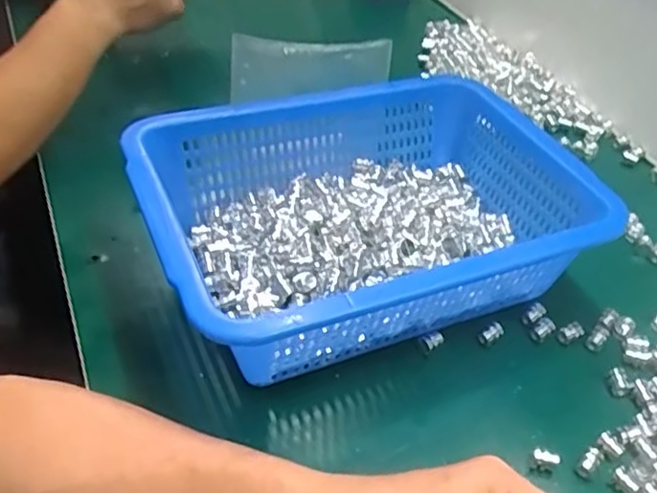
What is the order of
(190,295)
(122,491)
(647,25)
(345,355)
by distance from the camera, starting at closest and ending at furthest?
(122,491) < (190,295) < (345,355) < (647,25)

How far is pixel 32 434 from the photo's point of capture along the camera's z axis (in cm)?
32.5

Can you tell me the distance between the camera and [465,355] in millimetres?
444

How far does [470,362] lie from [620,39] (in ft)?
2.456

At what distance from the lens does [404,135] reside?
56.2cm

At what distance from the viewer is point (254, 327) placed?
328 mm

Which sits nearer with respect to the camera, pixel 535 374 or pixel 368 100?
pixel 535 374

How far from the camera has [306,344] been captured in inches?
15.13

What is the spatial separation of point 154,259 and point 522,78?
1.574 feet

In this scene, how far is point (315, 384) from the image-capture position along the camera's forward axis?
427mm

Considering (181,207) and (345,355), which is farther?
(181,207)

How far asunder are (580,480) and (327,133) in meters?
0.326

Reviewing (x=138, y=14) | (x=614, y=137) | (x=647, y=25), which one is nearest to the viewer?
(x=138, y=14)

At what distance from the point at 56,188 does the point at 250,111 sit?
175mm

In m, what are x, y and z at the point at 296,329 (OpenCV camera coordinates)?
(-0.016, 0.043, 0.334)

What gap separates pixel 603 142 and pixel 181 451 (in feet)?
1.796

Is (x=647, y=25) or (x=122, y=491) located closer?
(x=122, y=491)

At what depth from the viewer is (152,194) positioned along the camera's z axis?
0.399 metres

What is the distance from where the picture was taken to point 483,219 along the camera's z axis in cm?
52.0

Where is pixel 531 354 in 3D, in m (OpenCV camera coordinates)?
(0.147, 0.079, 0.452)

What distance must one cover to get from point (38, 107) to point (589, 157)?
0.515 metres

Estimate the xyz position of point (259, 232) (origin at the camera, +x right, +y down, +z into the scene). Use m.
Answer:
(-0.050, -0.010, 0.474)

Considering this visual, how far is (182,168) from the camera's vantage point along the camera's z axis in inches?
19.50
